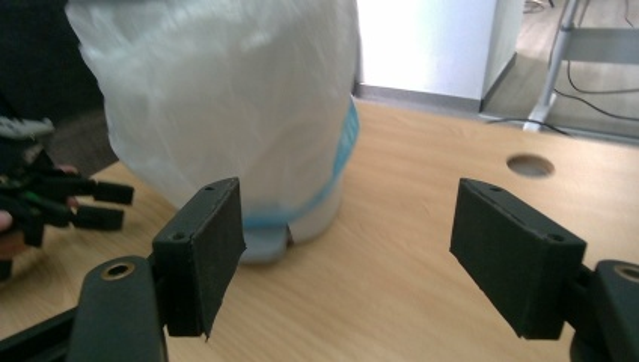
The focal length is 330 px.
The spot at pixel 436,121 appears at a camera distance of 19.6 inches.
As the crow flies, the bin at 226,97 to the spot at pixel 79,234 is 13.3 inches.
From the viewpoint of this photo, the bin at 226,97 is 7.7 inches away.
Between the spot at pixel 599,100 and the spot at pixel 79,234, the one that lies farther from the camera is the spot at pixel 599,100.
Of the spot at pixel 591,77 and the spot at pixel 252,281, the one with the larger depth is the spot at pixel 591,77.
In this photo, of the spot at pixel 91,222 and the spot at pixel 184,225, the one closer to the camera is the spot at pixel 184,225.
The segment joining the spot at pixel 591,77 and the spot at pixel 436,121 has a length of 76.9 inches.
